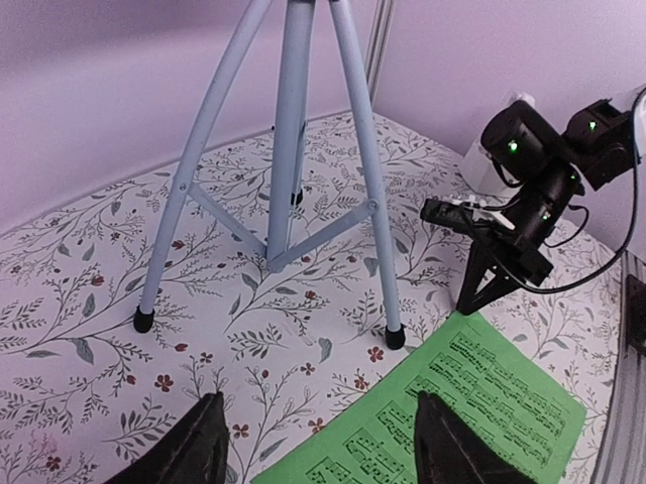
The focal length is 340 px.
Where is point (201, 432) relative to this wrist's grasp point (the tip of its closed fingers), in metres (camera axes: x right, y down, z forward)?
(-0.030, -0.003, -0.021)

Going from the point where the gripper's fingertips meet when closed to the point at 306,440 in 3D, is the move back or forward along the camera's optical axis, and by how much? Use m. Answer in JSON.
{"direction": "forward", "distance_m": 0.151}

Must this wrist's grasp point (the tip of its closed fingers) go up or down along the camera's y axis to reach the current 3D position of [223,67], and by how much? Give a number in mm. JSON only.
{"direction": "up", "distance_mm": 160}

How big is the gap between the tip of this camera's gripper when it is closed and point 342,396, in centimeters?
20.6

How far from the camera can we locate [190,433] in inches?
2.69

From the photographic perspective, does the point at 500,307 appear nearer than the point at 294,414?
No

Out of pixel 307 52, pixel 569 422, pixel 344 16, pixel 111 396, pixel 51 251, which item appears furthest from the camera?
pixel 51 251

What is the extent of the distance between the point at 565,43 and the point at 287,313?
2.294 feet

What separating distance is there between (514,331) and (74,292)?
505mm

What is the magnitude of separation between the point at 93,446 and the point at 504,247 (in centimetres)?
41.9

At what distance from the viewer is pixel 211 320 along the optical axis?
12.55 inches

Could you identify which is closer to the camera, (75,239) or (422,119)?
(75,239)

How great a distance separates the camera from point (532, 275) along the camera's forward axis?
0.301 metres

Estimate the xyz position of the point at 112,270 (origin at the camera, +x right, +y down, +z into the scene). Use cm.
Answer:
(-23.5, 3.8, 34.0)

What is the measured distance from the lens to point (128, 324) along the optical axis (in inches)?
11.64

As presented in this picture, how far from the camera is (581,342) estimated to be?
35.0 centimetres

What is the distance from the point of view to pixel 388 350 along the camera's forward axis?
12.65 inches

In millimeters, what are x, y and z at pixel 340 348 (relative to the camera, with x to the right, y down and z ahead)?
(20, 106, 317)

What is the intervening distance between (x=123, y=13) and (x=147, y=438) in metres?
0.496

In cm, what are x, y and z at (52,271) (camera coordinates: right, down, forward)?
(-31.4, 4.0, 32.0)

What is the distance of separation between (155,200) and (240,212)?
0.126m

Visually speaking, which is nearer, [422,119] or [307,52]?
[307,52]

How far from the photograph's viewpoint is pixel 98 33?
33.6 cm

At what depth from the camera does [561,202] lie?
0.302 m

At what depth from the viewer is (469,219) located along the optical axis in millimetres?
322

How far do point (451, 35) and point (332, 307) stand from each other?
2.162 feet

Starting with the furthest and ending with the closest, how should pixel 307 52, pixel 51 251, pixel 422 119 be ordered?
pixel 422 119 > pixel 51 251 > pixel 307 52
